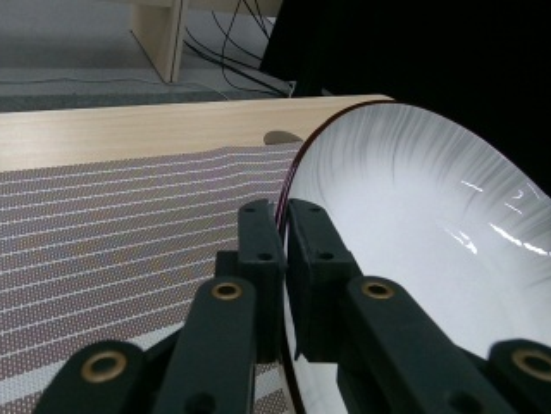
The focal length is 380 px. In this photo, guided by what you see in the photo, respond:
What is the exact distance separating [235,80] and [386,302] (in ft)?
6.03

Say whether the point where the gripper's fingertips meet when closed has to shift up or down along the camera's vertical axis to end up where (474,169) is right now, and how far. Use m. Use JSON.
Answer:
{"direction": "up", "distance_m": 0.027}

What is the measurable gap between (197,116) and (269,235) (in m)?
0.32

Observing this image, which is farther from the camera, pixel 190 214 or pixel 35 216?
pixel 190 214

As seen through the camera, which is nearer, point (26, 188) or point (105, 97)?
point (26, 188)

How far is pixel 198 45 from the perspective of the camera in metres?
1.86

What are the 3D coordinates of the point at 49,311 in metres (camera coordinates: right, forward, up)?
(-0.128, 0.201, -0.059)

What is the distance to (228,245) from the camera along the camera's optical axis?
0.27m

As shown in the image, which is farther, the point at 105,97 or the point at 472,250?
the point at 105,97

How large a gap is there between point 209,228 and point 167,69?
1.45 m

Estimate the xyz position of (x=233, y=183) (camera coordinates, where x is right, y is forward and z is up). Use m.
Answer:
(-0.037, 0.325, 0.020)

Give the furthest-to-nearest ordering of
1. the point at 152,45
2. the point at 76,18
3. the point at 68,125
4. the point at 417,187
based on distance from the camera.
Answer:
the point at 76,18
the point at 152,45
the point at 68,125
the point at 417,187

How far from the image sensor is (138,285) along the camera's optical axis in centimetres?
23.0

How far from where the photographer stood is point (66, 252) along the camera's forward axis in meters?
0.23

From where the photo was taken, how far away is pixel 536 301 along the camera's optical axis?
0.19 m

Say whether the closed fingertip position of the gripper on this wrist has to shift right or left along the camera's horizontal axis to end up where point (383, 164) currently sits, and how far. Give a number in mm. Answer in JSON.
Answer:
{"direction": "right", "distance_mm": 50}

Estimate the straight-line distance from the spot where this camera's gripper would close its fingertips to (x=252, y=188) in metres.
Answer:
0.22

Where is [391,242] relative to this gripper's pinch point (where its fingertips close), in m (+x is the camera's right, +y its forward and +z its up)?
(0.053, 0.067, -0.009)

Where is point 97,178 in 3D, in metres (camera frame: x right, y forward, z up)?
(-0.138, 0.280, 0.022)

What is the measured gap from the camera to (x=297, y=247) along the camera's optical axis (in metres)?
0.09

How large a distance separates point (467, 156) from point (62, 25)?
199.5cm

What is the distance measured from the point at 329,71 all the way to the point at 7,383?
141.9 cm

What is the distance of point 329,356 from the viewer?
7.8 centimetres

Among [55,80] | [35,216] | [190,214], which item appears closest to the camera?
[35,216]

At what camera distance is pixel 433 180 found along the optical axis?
0.20 meters

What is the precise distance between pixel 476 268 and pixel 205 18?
2225 mm

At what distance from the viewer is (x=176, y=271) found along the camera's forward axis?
9.68 inches
